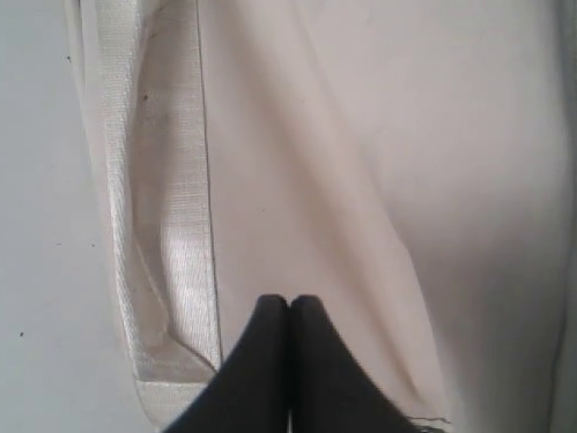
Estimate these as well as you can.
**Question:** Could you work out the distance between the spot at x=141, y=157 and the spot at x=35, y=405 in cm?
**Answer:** 9.7 cm

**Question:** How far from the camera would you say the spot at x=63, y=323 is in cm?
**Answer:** 21.7 cm

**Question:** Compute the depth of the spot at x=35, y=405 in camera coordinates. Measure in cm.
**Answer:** 21.0 cm

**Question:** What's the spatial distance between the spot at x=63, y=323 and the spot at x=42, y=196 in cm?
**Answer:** 5.0 cm

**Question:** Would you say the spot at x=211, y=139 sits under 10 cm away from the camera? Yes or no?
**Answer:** no

